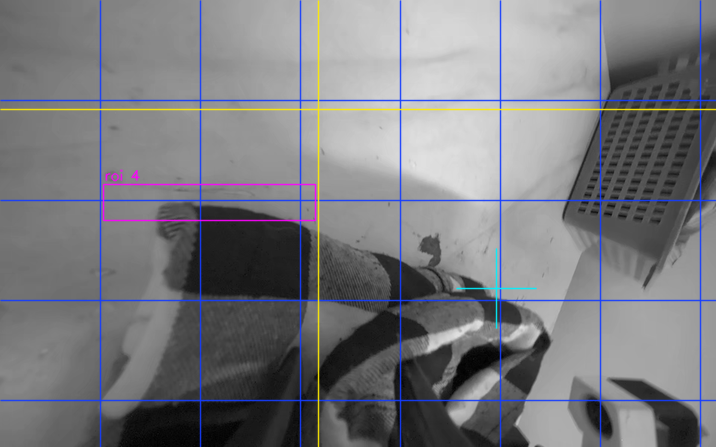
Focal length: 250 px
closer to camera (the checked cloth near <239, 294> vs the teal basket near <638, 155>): the checked cloth
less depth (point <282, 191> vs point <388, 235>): point <282, 191>
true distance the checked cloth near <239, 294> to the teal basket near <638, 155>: 18.5 in
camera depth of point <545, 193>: 11.8 in
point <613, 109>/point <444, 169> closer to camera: point <444, 169>
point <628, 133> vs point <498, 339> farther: point <628, 133>
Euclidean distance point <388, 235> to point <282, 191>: 2.7 in
